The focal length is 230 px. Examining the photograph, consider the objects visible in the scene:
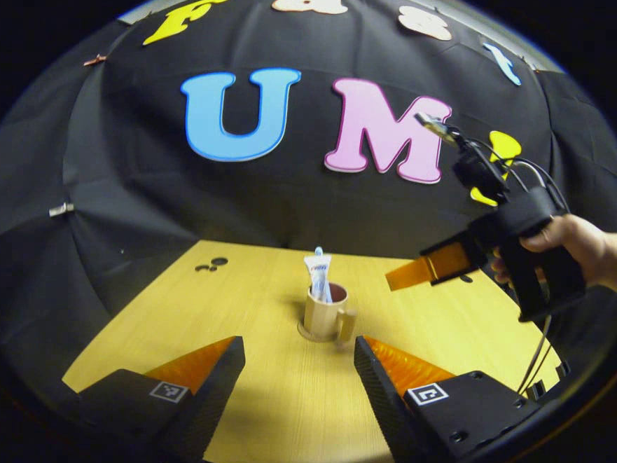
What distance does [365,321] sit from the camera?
17.13 inches

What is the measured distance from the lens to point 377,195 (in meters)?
0.629

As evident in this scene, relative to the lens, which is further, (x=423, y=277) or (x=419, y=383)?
(x=423, y=277)

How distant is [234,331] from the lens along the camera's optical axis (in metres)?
0.378

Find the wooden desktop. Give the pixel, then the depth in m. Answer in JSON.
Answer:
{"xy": [289, 405], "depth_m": 0.234}

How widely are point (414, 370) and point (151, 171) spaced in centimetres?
75.8

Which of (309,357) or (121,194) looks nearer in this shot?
(309,357)

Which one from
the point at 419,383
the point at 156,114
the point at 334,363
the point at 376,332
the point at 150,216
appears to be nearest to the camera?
the point at 419,383

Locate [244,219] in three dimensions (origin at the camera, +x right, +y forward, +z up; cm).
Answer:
(-19.8, 67.8, 4.3)

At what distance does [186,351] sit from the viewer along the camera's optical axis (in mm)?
301

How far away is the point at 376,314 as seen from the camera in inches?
18.01

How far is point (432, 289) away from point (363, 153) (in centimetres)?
46.9

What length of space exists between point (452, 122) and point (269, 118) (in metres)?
0.527

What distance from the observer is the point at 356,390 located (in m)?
0.269

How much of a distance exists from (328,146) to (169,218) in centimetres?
55.5

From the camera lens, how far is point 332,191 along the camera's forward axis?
24.72 inches

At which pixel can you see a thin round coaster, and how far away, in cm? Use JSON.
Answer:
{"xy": [304, 333], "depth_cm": 39.9}

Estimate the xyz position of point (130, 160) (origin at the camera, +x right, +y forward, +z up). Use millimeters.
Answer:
(-547, 499, 262)

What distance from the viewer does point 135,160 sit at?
506 millimetres
